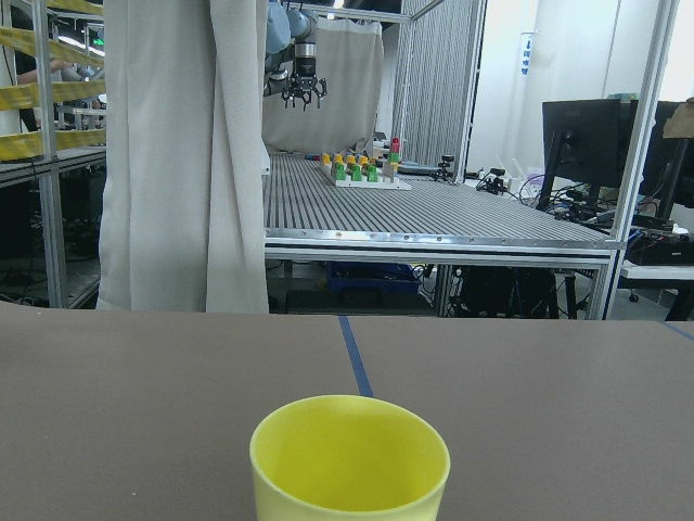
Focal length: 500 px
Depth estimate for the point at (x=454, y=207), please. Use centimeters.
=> 159.3
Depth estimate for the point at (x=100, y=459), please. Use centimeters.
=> 31.3
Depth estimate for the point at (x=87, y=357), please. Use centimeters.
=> 43.6
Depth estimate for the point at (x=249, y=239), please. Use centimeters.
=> 101.8
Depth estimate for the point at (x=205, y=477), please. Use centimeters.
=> 30.4
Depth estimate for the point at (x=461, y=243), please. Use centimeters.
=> 117.9
